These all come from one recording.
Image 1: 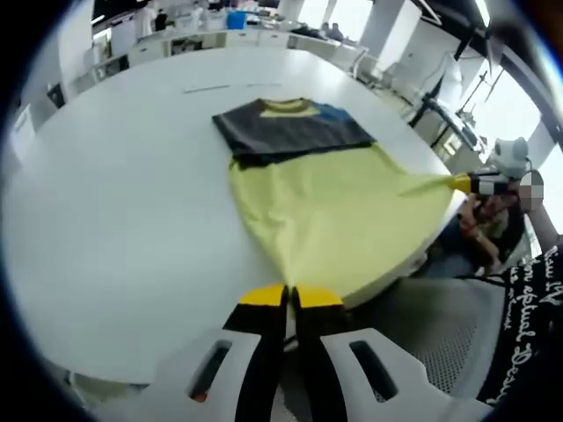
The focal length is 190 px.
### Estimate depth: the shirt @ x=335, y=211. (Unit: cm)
23.9 cm

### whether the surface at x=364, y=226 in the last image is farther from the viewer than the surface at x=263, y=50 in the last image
no

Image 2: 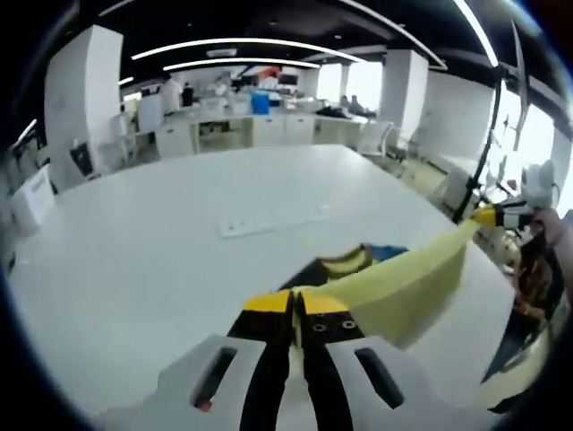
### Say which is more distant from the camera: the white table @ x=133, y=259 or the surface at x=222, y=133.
the surface at x=222, y=133

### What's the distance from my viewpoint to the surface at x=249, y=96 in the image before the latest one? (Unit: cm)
39.5 cm

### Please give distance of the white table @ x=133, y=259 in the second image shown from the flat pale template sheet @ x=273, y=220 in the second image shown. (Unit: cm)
35.2 cm

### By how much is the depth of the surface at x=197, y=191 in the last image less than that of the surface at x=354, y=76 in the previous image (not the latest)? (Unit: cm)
144.4 cm

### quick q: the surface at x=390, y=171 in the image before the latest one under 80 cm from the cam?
yes

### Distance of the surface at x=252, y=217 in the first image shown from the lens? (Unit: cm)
22.9 cm

